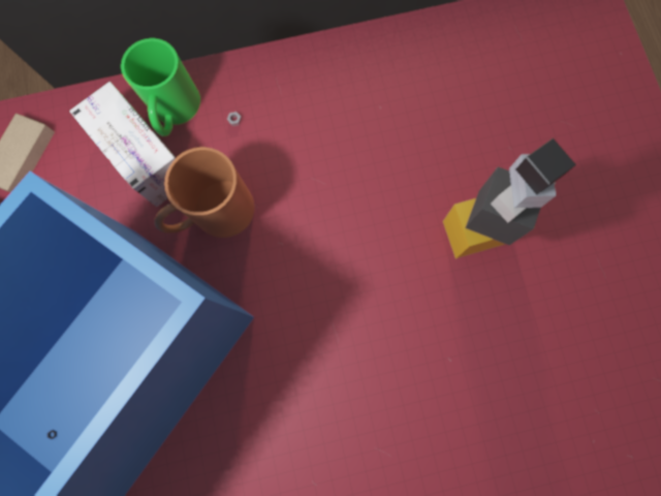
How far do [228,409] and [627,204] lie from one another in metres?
0.583

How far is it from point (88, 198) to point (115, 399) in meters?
0.366

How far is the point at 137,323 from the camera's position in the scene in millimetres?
638

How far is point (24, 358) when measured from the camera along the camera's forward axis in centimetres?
59.5

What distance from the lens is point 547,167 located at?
0.409 m

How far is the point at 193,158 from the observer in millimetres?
588

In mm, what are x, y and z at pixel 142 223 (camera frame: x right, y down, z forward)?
(-251, -33, 669)

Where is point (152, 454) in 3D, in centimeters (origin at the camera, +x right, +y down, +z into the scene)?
(-21.1, 24.5, 59.5)

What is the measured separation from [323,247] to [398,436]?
9.96 inches

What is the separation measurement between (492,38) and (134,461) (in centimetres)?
71.5

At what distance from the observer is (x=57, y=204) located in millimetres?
445

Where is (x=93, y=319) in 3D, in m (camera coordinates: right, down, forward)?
(-0.302, 0.092, 0.642)

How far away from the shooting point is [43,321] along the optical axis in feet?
1.922

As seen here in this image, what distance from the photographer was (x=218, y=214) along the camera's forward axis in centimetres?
56.8

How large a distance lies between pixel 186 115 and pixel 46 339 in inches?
13.25

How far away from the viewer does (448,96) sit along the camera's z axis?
2.265 feet

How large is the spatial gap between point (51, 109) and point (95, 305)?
0.293m

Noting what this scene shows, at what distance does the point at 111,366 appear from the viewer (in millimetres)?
628
